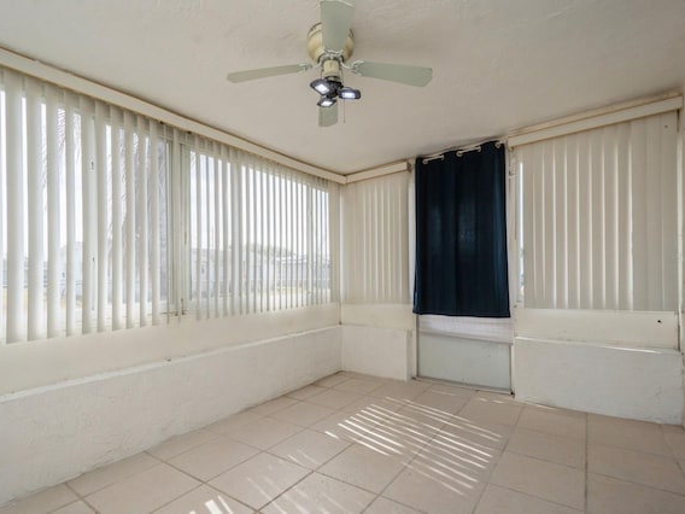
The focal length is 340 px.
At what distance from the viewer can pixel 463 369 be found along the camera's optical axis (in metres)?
3.79

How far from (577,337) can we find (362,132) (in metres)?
2.75

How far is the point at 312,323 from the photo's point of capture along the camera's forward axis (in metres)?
4.18

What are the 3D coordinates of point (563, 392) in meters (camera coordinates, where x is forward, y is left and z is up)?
(3.11, -2.01, -1.24)

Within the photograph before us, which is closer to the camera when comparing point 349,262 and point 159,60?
point 159,60

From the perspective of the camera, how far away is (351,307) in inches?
179

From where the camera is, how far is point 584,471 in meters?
2.17

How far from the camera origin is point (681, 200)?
104 inches

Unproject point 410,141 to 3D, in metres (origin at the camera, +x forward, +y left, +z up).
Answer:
(3.49, -0.70, 1.19)

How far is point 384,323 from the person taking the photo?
430 cm

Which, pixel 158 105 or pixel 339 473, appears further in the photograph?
pixel 158 105

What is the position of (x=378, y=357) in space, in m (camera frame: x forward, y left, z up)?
(4.20, -0.44, -1.26)

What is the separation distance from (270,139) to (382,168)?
149 cm

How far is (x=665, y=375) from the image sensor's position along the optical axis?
2.72 meters

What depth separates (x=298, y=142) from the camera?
11.2ft

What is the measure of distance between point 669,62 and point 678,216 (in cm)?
117

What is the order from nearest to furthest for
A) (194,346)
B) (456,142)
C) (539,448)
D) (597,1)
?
(597,1)
(539,448)
(194,346)
(456,142)

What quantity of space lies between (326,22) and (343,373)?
12.5 feet

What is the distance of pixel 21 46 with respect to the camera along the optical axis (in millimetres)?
1902

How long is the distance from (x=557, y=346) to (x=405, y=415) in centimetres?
154

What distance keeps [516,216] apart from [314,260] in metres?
2.32

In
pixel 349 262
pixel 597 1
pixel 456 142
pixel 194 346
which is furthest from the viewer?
pixel 349 262

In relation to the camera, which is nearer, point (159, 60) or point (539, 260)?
point (159, 60)
